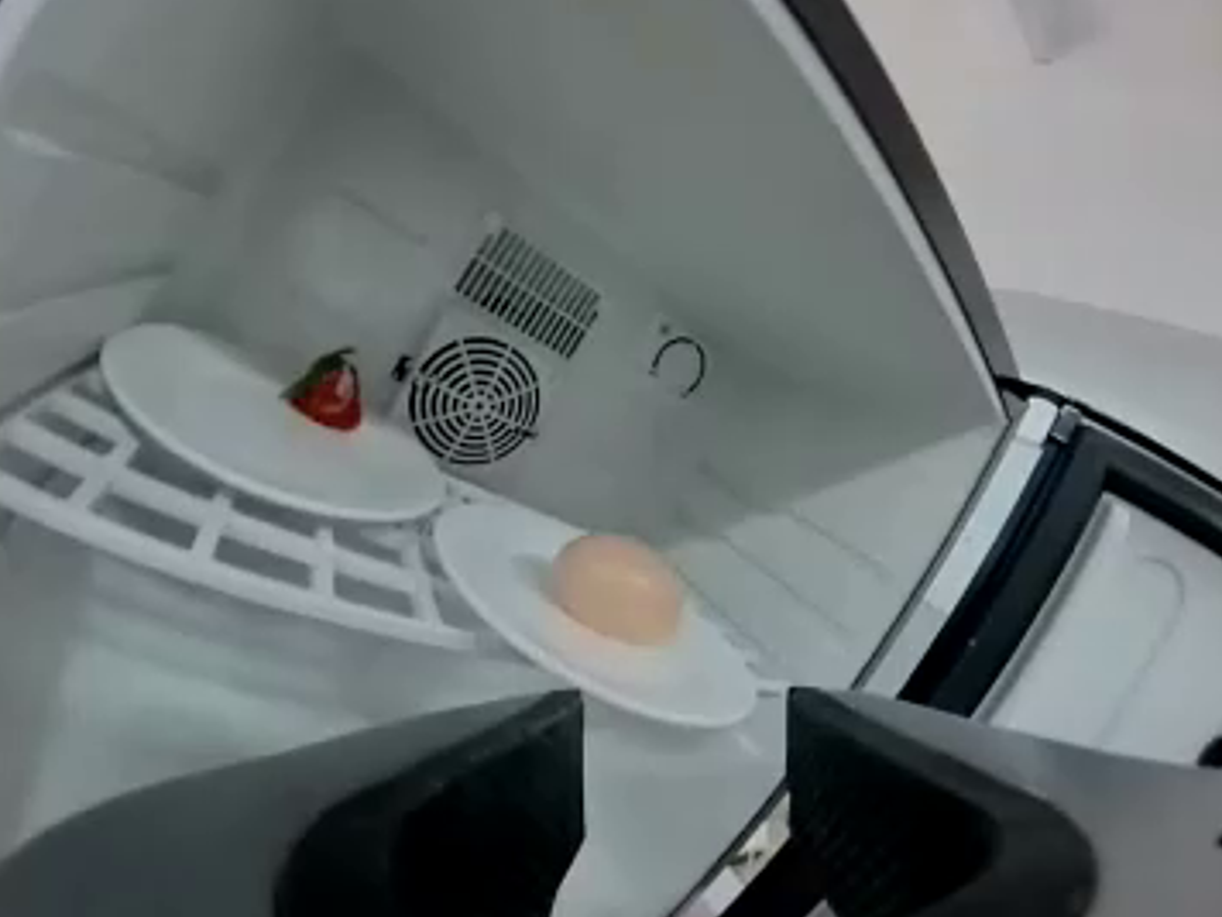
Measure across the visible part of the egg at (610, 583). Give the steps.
Actual span ≈ 5.6 cm
Opposite edges: (553, 561), (681, 612)
Span in the image = √((681 - 553)² + (612 - 561)²) = 138 px
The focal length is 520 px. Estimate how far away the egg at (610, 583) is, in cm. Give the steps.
Depth = focal length · actual span / span in the image = 520 · 5.6 / 138 = 21.1 cm
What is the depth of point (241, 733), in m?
0.237
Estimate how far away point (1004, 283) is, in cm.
182.1
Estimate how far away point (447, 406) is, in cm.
28.5
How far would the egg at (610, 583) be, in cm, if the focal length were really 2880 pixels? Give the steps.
Depth = focal length · actual span / span in the image = 2880 · 5.6 / 138 = 116.9 cm
